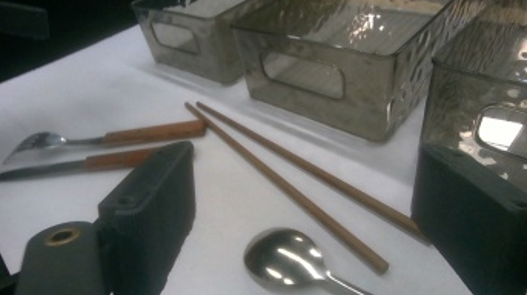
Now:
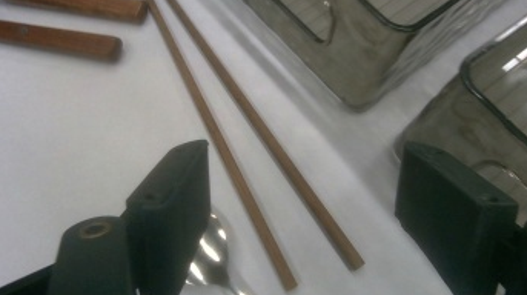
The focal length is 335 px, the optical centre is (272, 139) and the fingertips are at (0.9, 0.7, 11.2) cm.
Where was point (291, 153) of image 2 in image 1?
[343, 180]
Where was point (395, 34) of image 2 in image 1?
[385, 63]
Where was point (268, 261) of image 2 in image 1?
[355, 257]
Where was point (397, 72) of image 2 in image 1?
[397, 104]
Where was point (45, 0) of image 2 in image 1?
[134, 137]
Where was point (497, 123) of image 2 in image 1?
[477, 83]
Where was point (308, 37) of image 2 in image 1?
[328, 101]
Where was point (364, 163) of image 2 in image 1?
[402, 173]
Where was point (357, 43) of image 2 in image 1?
[362, 88]
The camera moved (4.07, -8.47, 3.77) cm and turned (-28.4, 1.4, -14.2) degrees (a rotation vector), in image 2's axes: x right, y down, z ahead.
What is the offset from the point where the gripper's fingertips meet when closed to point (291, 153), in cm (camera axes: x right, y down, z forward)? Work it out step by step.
Match in image 1: (343, 180)
Lens distortion: small
Without the rotation = (343, 180) rotated by (28.4, -1.4, 14.2) degrees = (347, 26)
Parallax in y = 26 - 153 = -127 px
Pixels from centre = 26 - 139 = -113 px
Depth = (focal length * move down - pixels from centre * move ahead) / parallax = (335 * (-8.47) - (-113) * 3.77) / (-127) = (-2837.45 - (-426.01)) / (-127) = -2411.44 / (-127) = 19.0 cm
Right of the camera = (x - centre x) * depth / focal length = (291 - 272) * 19.0 / 335 = 1.1 cm
Down from the camera = (y - centre y) * depth / focal length = (153 - 139) * 19.0 / 335 = 0.8 cm
From the fingertips = (right, down, depth) - fingertips = (1.1, 0.8, 19.0) - (0.9, 0.7, 11.2) = (0.2, 0.1, 7.8) cm
Is that point where the fingertips would close? no
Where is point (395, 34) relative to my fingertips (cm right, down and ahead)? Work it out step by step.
Match in image 1: (385, 63)
Lens distortion: small
Without the rotation = (385, 63) rotated by (28.4, -1.4, 14.2) degrees = (447, -107)
Parallax in y = -107 - 34 = -141 px
Pixels from centre = -107 - 139 = -246 px
Depth = (focal length * move down - pixels from centre * move ahead) / parallax = (335 * (-8.47) - (-246) * 3.77) / (-141) = (-2837.45 - (-927.42)) / (-141) = -1910.03 / (-141) = 13.5 cm
Right of the camera = (x - centre x) * depth / focal length = (395 - 272) * 13.5 / 335 = 5.0 cm
Down from the camera = (y - centre y) * depth / focal length = (34 - 139) * 13.5 / 335 = -4.2 cm
From the fingertips = (right, down, depth) - fingertips = (5.0, -4.2, 13.5) - (0.9, 0.7, 11.2) = (4.1, -4.9, 2.3) cm
Is that point where the fingertips would close? no
